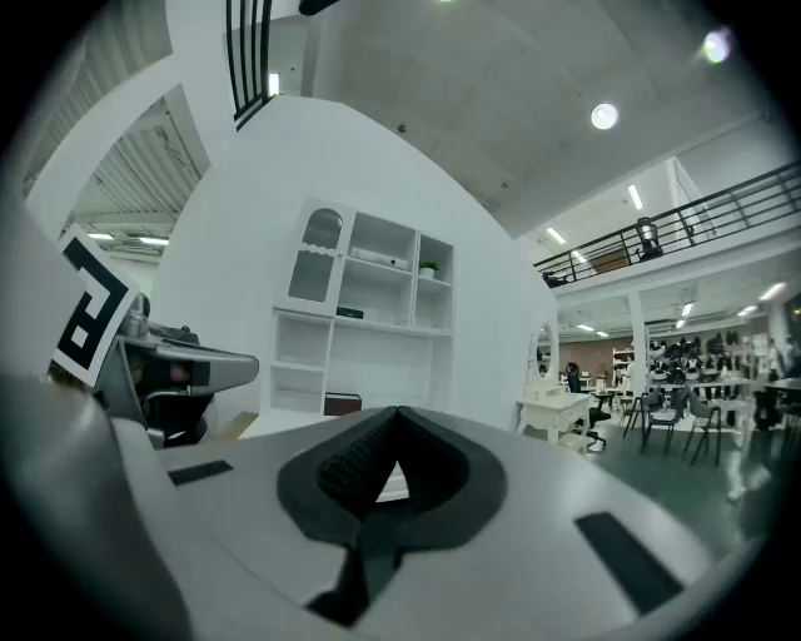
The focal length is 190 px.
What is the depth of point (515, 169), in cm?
299.2
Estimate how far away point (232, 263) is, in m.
0.908
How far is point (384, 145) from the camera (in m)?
1.464
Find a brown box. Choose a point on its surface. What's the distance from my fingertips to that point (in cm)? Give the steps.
Where the fingertips would meet: at (388, 405), depth ≈ 10.7 cm
Brown box: at (341, 405), depth ≈ 91.8 cm
Ahead = object depth - fingertip depth = 91.8 - 10.7 = 81.1 cm
Right of the fingertips ≈ -30.2 cm
Down from the fingertips ≈ 41.1 cm
Total distance = √(ahead² + right² + down²) = √(81.1² + (-30.2)² + 41.1²) = 95.8 cm
